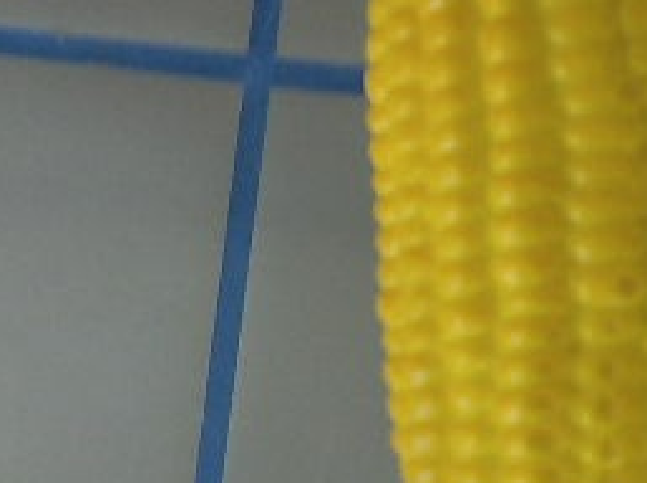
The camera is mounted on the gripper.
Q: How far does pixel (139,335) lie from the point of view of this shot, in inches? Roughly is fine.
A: Close to 16 in.
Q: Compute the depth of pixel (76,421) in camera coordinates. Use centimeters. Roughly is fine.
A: Looks like 41 cm.
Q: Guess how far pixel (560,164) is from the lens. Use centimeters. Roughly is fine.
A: 12 cm from the camera.
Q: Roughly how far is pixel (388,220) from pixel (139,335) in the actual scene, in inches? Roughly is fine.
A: It comes to 11 in.
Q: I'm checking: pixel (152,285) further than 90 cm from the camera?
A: No.
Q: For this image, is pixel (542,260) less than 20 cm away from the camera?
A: Yes.
